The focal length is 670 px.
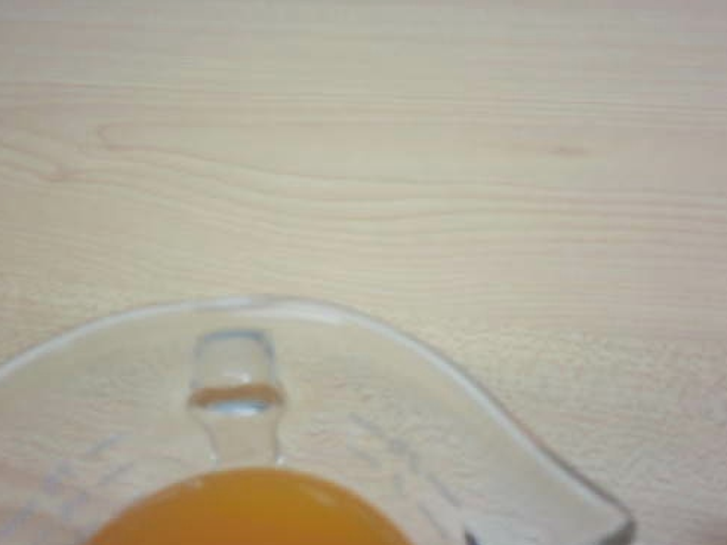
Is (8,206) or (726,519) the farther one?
(8,206)

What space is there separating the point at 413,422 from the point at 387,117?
13.6 centimetres

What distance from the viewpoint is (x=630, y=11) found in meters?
0.33

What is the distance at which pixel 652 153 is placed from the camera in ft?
0.73

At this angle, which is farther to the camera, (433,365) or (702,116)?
(702,116)

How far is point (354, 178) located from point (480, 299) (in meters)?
0.07

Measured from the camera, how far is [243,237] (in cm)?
19.1

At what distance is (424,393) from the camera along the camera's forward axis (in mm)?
148

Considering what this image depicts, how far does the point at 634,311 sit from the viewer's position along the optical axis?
164mm

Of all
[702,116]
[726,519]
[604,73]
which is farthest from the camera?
[604,73]

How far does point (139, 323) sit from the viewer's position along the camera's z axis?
0.16m

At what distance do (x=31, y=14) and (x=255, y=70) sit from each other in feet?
0.49

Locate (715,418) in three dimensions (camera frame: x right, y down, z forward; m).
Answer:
(0.071, 0.029, 0.139)

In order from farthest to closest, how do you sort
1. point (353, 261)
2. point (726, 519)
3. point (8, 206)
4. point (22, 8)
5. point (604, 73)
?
point (22, 8) > point (604, 73) > point (8, 206) > point (353, 261) > point (726, 519)

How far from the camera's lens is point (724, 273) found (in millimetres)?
175

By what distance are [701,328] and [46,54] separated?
28.8 cm

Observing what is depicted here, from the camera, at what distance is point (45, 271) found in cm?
18.0

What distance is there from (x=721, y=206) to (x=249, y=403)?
14.5 cm

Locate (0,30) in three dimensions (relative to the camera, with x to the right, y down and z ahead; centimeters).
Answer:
(-18.0, -12.0, 33.1)

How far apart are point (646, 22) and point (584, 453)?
0.25 meters

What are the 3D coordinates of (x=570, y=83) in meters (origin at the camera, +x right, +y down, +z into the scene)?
(0.079, -0.072, 0.265)

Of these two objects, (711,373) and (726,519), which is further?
(711,373)

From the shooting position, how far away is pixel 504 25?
314mm
